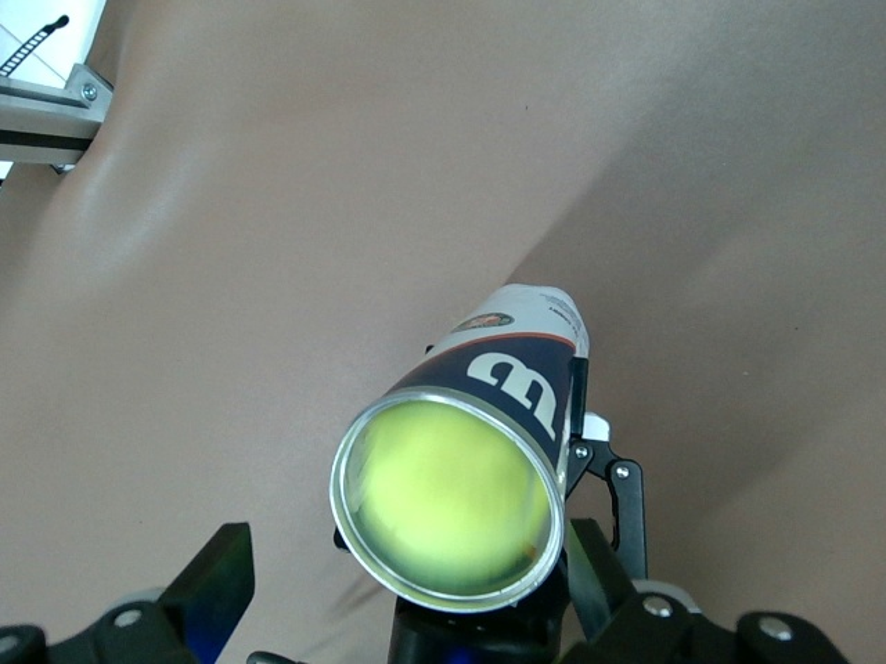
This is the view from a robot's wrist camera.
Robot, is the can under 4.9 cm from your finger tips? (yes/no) yes
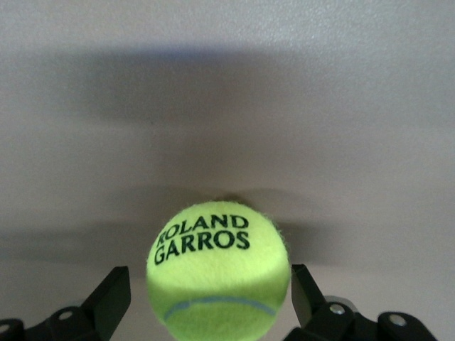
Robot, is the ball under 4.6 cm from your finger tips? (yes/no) no
